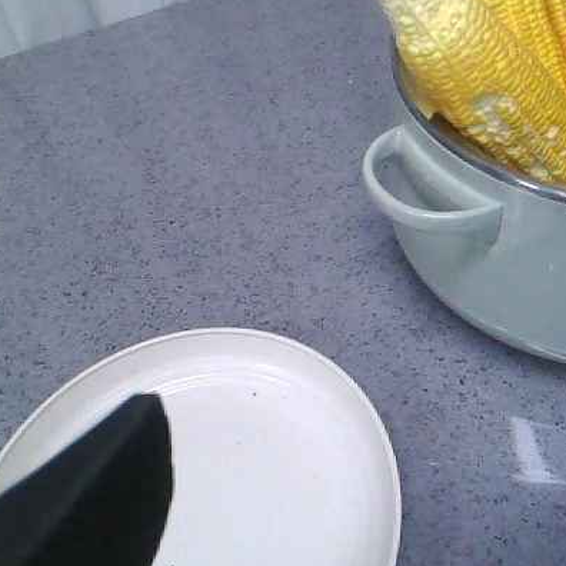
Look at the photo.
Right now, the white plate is 24.1 centimetres from the gripper tips.
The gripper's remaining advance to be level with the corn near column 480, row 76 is 20.9 centimetres.
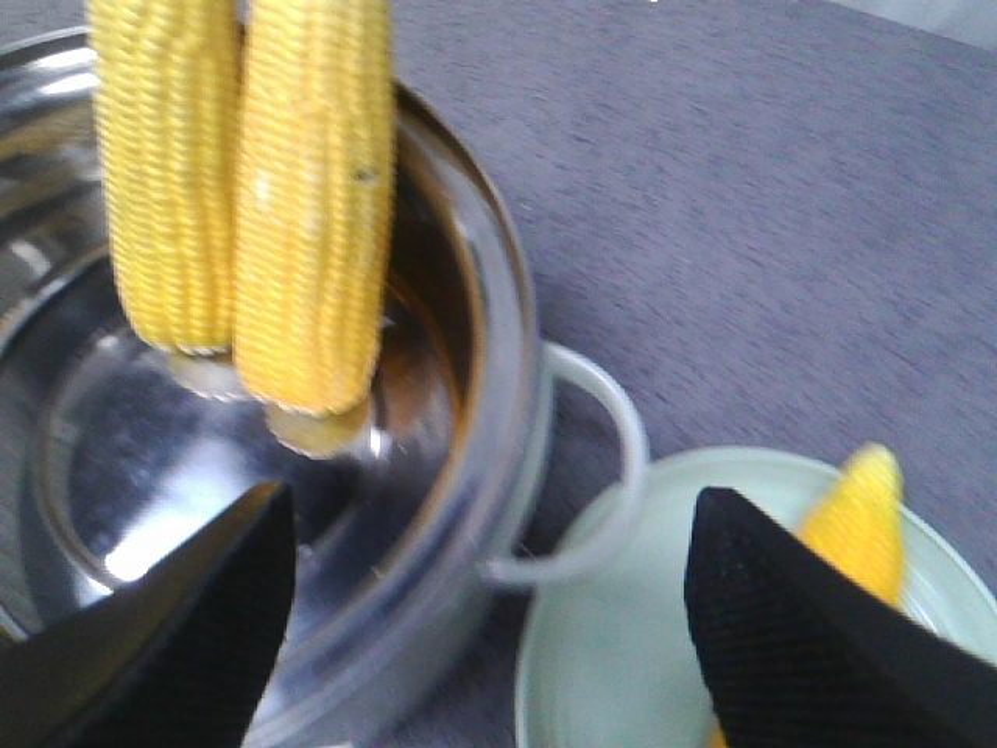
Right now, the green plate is 22.0 centimetres from the gripper tips.
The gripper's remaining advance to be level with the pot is 17.3 centimetres.
